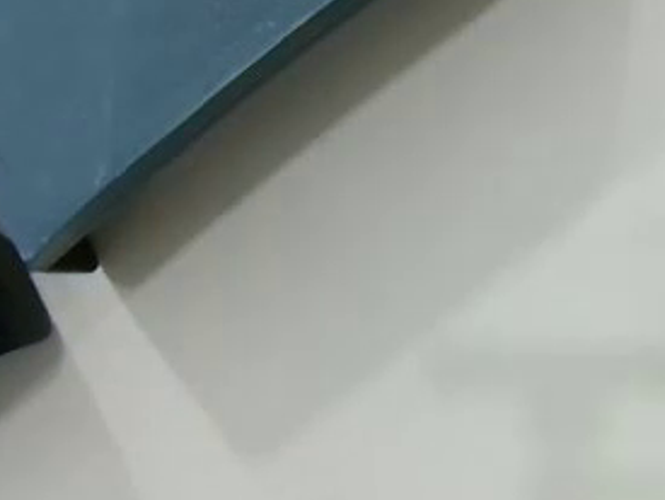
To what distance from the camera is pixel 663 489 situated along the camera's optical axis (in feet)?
0.732

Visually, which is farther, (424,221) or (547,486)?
(424,221)

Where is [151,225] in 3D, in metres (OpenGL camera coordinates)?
(-0.059, 0.008, -0.282)

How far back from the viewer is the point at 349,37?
0.905ft

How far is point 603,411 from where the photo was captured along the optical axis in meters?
0.232

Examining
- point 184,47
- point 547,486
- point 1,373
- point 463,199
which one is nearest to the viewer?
point 184,47

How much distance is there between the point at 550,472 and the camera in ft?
0.765

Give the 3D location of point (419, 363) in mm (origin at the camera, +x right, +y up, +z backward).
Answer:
(25, -32, -249)

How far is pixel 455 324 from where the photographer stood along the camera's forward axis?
24.9 cm

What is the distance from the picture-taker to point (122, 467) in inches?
10.60

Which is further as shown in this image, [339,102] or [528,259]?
[339,102]

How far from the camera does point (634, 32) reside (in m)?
0.252

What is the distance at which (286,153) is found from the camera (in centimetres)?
27.4

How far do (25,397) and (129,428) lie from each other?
0.140 feet

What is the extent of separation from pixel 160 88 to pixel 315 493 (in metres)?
0.123

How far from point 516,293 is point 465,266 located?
1.7cm

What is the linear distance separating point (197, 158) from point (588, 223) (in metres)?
0.125

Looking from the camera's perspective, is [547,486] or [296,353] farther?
[296,353]

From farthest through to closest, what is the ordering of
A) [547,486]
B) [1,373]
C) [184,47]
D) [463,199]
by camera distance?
[1,373] > [463,199] > [547,486] > [184,47]

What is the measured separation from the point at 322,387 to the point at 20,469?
112mm

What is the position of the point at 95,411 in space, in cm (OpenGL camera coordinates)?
(-7.8, -5.1, -27.5)

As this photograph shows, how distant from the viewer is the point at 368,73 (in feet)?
0.892

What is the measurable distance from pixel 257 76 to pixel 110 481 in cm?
13.8
